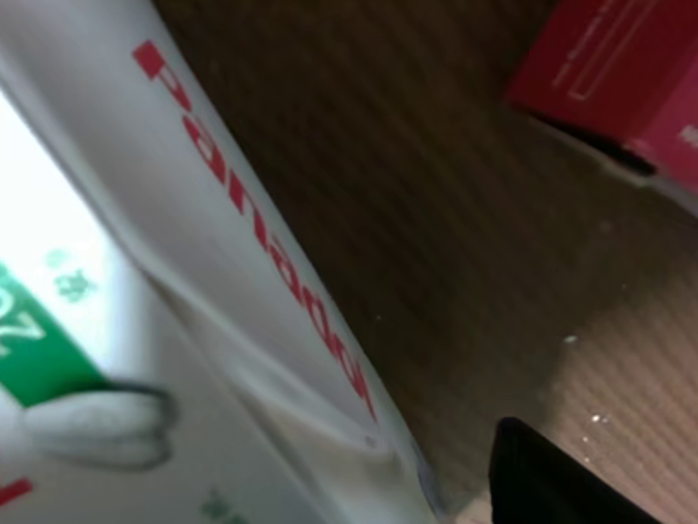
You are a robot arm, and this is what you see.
How far is the red box near [690, 69] from the end of the gripper fingers? 7.6 centimeters.
